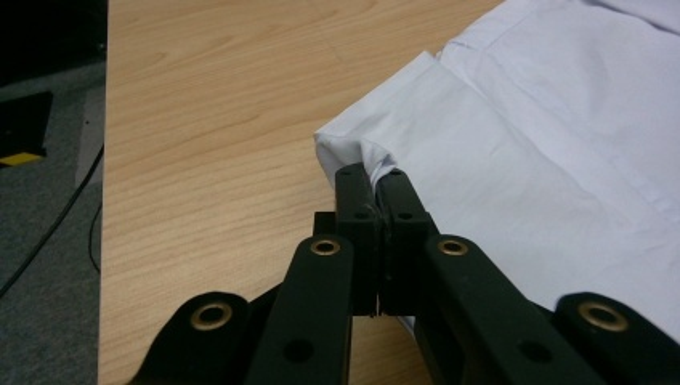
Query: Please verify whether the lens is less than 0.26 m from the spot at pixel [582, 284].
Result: yep
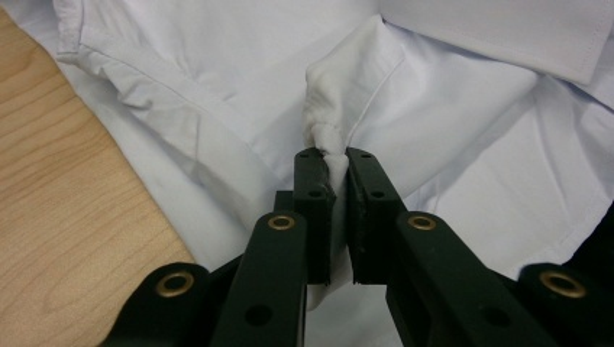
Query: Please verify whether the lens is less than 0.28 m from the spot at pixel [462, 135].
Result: yep
